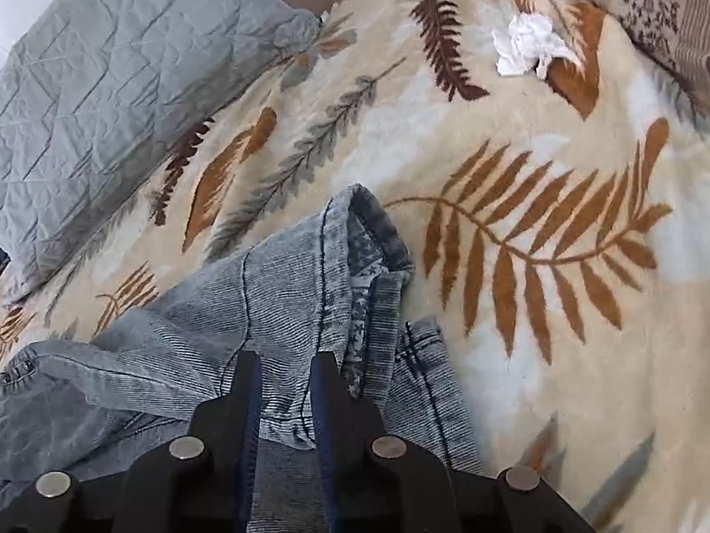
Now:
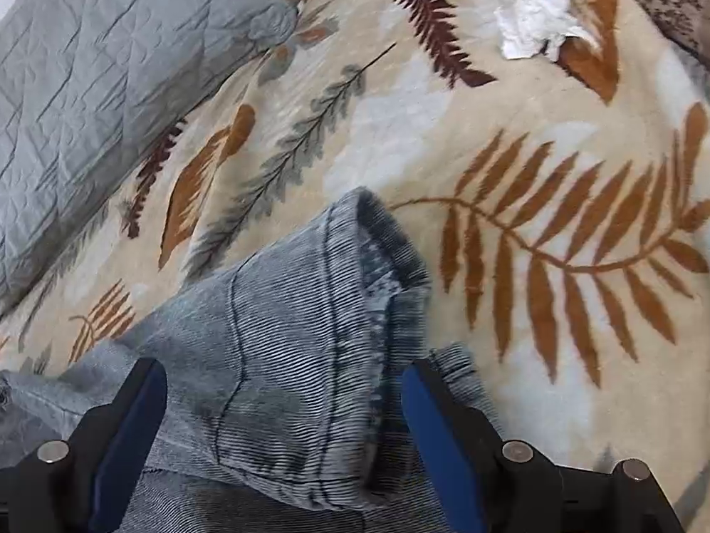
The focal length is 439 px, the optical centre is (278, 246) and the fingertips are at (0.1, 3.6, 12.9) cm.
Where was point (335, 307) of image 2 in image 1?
[324, 279]
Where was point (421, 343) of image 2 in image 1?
[396, 314]
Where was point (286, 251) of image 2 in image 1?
[290, 234]
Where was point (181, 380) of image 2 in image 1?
[194, 338]
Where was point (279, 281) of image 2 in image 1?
[282, 258]
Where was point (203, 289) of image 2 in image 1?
[220, 265]
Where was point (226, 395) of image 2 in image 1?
[232, 350]
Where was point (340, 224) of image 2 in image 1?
[335, 212]
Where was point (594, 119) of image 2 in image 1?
[570, 132]
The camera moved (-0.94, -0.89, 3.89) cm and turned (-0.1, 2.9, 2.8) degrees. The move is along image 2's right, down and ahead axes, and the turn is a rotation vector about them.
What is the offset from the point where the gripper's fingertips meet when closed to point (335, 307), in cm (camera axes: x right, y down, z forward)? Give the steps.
Match in image 1: (324, 279)
Lens distortion: small
With the camera's turn undone = (324, 279) rotated by (0.1, -2.9, -2.8) degrees = (303, 276)
Shift in x = 303 - 335 = -32 px
Pixels from centre = 303 - 278 = 25 px
Depth = (focal length * move right - pixels from centre * move ahead) / shift = (439 * (-0.94) - 25 * 3.89) / (-32) = (-412.66 - 97.25) / (-32) = -509.91 / (-32) = 15.9 cm
Right of the camera = (x - centre x) * depth / focal length = (335 - 278) * 15.9 / 439 = 2.1 cm
Down from the camera = (y - centre y) * depth / focal length = (307 - 246) * 15.9 / 439 = 2.2 cm
Offset = (right, down, depth) - fingertips = (2.1, 2.2, 15.9) - (0.1, 3.6, 12.9) = (2.0, -1.4, 3.0) cm
Would closing now pinch that exact spot? no
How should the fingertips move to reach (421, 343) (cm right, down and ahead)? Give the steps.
Match in image 1: (396, 314)
Lens distortion: small
With the camera's turn undone = (396, 314) rotated by (0.1, -2.9, -2.8) degrees = (376, 307)
Shift in x = 376 - 421 = -45 px
Pixels from centre = 376 - 278 = 98 px
Depth = (focal length * move right - pixels from centre * move ahead) / shift = (439 * (-0.94) - 98 * 3.89) / (-45) = (-412.66 - 381.22) / (-45) = -793.88 / (-45) = 17.6 cm
Right of the camera: about 6.1 cm
Down from the camera: about 4.1 cm
Offset = (right, down, depth) - fingertips = (6.1, 4.1, 17.6) - (0.1, 3.6, 12.9) = (6.0, 0.5, 4.7) cm
Would closing now pinch that exact spot? no
